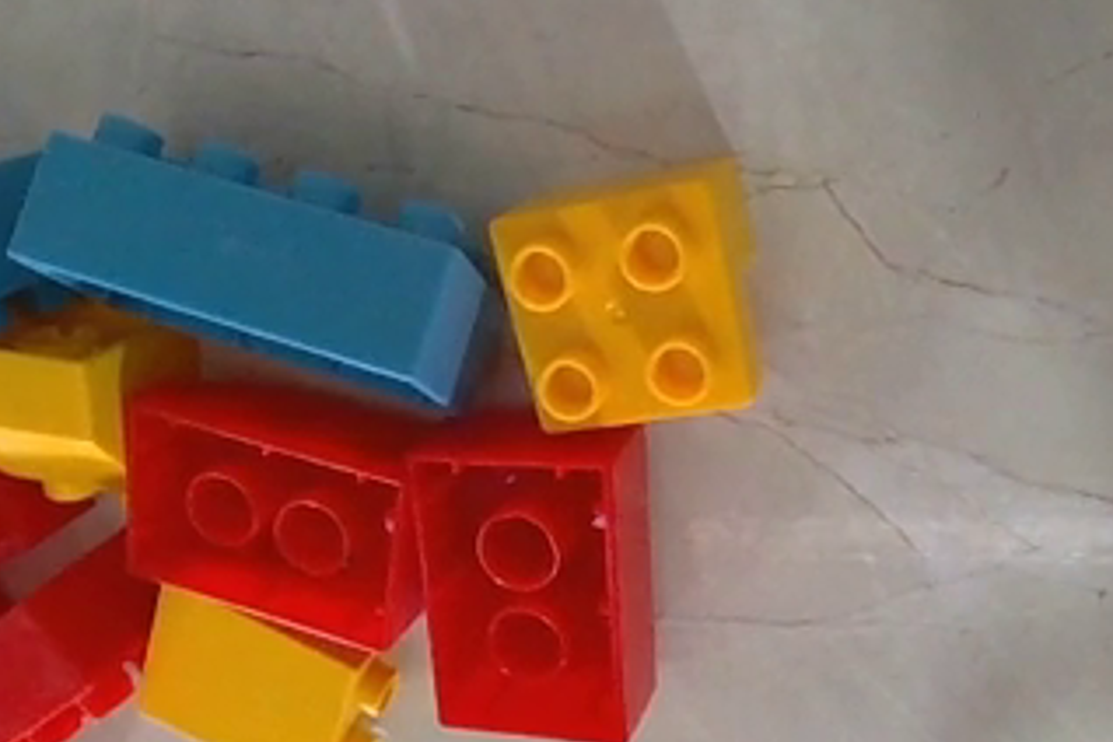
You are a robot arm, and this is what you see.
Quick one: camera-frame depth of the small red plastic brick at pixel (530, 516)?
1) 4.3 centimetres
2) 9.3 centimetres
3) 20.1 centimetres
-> 3) 20.1 centimetres
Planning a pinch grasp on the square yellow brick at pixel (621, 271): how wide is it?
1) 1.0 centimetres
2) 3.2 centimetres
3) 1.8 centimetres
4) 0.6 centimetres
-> 2) 3.2 centimetres
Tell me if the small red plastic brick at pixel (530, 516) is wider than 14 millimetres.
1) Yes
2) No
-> 1) Yes
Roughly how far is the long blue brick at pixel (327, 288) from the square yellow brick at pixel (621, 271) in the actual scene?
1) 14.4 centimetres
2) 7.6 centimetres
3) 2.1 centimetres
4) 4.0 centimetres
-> 4) 4.0 centimetres
